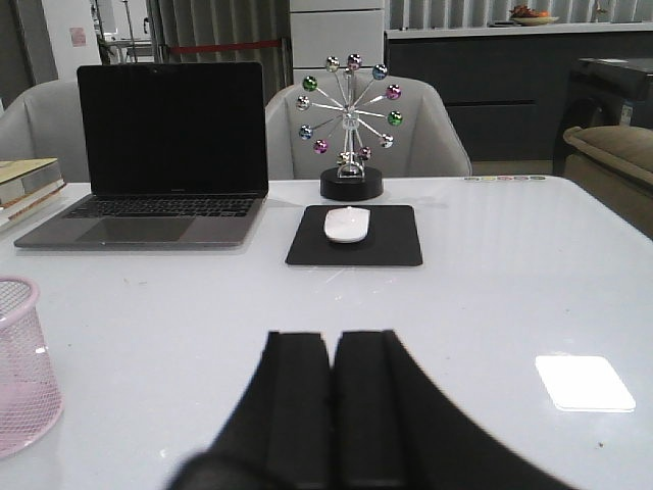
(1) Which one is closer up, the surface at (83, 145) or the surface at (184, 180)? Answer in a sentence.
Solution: Pretty sure it's the surface at (184, 180).
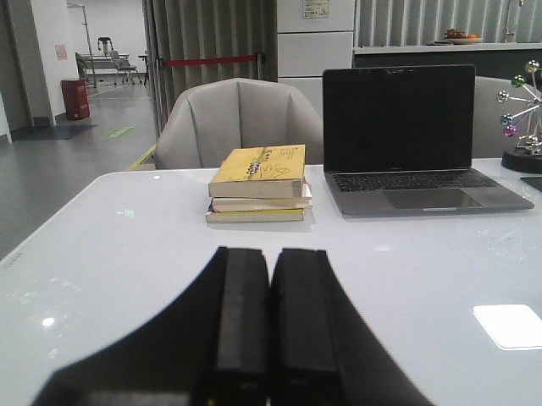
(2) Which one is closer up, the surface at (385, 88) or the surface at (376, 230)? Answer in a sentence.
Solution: Pretty sure it's the surface at (376, 230).
